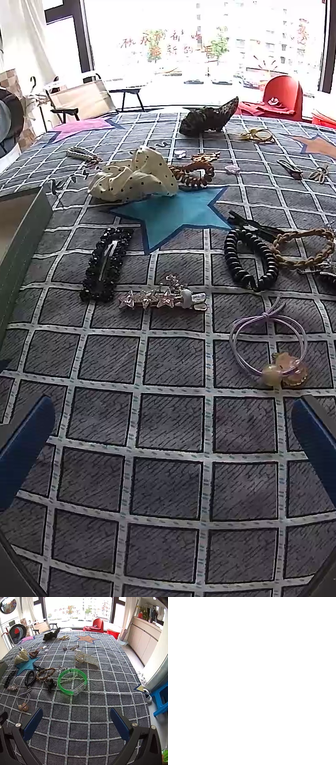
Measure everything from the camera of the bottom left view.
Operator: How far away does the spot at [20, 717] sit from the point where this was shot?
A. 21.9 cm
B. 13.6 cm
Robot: B. 13.6 cm
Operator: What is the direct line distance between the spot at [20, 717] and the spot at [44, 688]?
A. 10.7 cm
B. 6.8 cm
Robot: A. 10.7 cm
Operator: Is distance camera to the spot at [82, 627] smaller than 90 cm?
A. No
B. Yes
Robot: A. No
